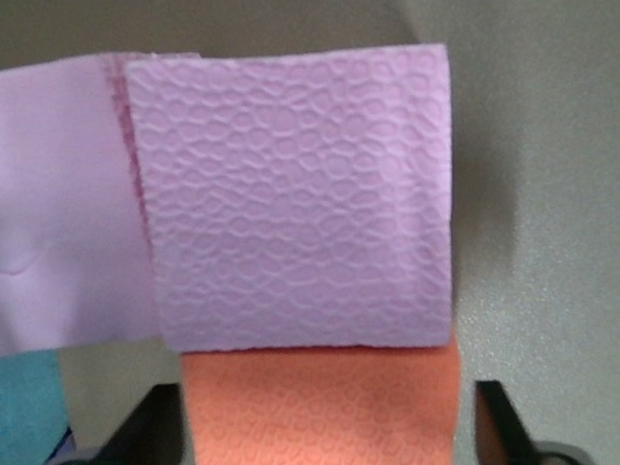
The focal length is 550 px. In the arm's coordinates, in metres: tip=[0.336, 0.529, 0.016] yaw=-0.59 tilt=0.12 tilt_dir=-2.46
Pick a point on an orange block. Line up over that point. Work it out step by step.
Orange block: at (319, 438)
Where the gripper would land: (329, 393)
Offset right in the picture ~ 0.002 m
Offset up in the picture ~ 0.013 m, ignoring height (the point only appears below the landing spot because of the viewpoint)
Picture right, in the arm's axes = (cos(yaw), sin(yaw)) = (cos(-0.59), sin(-0.59)) = (0.831, -0.556)
Picture up, in the arm's axes = (-sin(yaw), cos(yaw)) = (0.556, 0.831)
Move = offset right * picture right + offset up * picture up = 0.002 * (0.831, -0.556) + 0.013 * (0.556, 0.831) = (0.009, 0.010) m
Target = tip + move = (0.336, 0.529) + (0.009, 0.010) = (0.345, 0.539) m
Distance to move = sqrt(0.009**2 + 0.010**2) = 0.013 m
Lined up already (within 0.02 m)? 0.013 < 0.02, so yes
